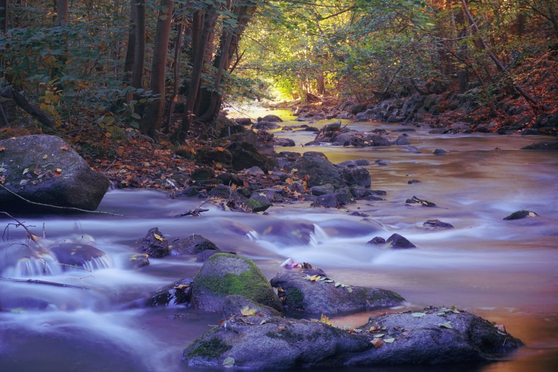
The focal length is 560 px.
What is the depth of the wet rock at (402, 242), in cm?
673.4
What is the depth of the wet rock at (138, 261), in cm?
576.6
